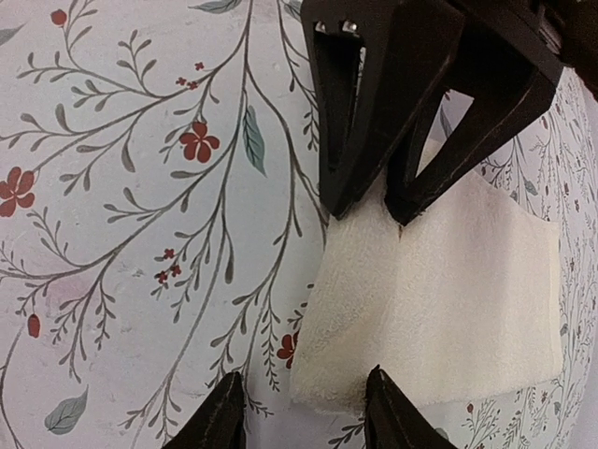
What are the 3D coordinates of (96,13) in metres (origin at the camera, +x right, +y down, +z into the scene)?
(-0.088, -0.091, 0.098)

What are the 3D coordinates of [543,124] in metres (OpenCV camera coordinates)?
(0.245, -0.098, 0.247)

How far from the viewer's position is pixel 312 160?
0.434 feet

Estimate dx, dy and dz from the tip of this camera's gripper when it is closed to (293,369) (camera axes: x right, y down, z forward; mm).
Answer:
(-4, 1, 15)

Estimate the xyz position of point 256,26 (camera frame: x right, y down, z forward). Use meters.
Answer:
(-0.020, -0.091, 0.128)

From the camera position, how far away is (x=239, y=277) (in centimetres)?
11.5

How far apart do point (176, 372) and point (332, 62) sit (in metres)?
0.125

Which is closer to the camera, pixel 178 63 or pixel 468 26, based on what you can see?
pixel 468 26

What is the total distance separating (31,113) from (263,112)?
0.096 m

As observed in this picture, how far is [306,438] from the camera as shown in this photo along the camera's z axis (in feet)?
0.384

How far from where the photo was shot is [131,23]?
0.343ft

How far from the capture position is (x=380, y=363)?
0.382 ft

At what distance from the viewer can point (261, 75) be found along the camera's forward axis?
0.415 ft

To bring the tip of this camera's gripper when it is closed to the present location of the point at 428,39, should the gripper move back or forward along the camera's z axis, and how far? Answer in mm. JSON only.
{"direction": "back", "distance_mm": 33}

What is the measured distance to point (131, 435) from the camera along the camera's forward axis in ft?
0.294

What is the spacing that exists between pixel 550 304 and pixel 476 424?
0.103 metres

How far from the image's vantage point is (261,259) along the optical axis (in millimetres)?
119

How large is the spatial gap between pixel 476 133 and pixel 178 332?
0.122 m

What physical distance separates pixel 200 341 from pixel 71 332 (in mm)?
48

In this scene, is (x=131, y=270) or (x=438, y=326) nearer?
(x=131, y=270)

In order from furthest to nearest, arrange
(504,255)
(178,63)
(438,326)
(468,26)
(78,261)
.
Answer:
(504,255)
(438,326)
(178,63)
(78,261)
(468,26)

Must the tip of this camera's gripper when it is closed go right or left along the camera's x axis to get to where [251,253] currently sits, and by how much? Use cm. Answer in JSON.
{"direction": "left", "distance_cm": 1.9}

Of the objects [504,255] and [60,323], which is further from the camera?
[504,255]

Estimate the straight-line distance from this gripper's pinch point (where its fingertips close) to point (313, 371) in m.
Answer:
0.012

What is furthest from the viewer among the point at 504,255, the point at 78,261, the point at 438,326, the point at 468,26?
the point at 504,255

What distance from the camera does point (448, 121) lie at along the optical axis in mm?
174

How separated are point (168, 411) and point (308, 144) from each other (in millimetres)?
120
